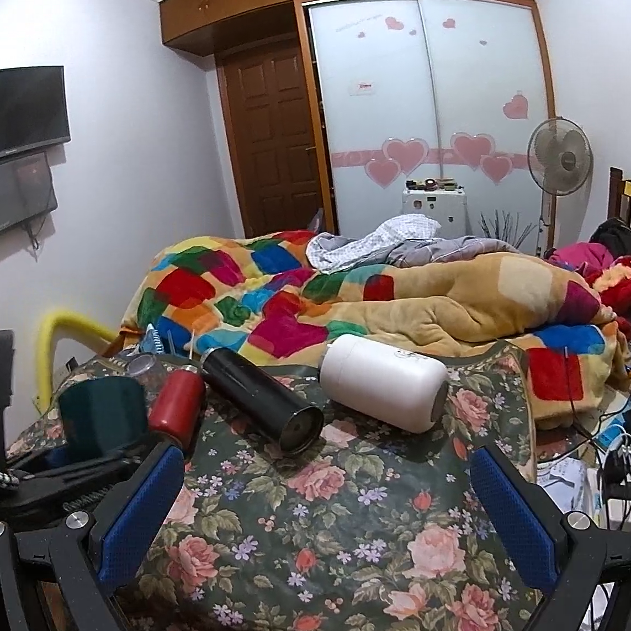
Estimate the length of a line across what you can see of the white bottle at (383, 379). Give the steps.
Actual size ≈ 8.1 cm
Edge pixels: (371, 416), (394, 347)
Size in pixels = √((394 − 371)² + (416 − 347)²) = 73 px
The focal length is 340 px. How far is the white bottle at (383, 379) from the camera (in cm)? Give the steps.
Depth = focal length × actual size / size in pixels = 340 × 8.1 / 73 = 37.7 cm
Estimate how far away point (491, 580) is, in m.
0.233
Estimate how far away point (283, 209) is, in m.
2.804
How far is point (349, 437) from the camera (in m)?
0.389
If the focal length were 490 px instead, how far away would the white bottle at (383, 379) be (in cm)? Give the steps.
Depth = focal length × actual size / size in pixels = 490 × 8.1 / 73 = 54.4 cm
